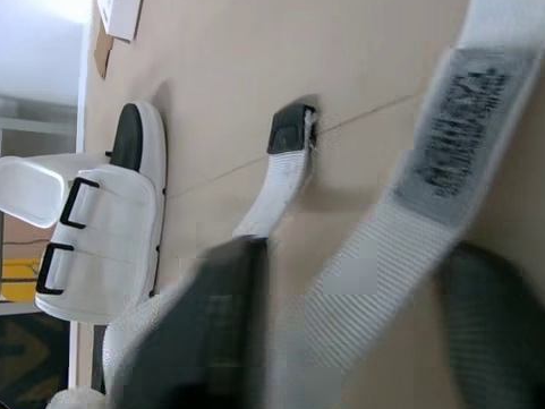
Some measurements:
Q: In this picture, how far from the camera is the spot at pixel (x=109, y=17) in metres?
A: 0.408 m
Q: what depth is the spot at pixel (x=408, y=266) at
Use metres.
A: 0.085 m
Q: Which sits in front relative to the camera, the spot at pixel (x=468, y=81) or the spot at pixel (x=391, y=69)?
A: the spot at pixel (x=468, y=81)
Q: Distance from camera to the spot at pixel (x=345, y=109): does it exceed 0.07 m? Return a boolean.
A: true
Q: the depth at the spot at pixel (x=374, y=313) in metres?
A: 0.087 m
